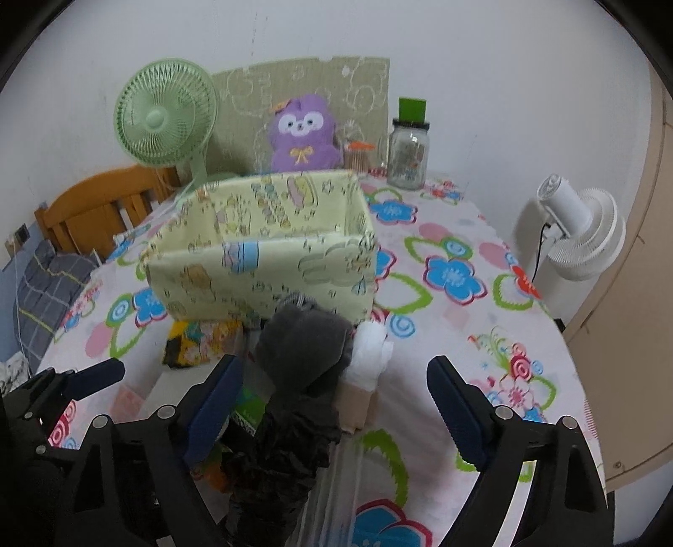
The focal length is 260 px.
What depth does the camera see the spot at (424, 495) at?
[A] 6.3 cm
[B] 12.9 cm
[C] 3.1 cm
[B]
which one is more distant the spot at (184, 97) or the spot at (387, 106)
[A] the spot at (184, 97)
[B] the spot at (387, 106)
[B]
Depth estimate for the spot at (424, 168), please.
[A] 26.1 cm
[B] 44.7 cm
[B]
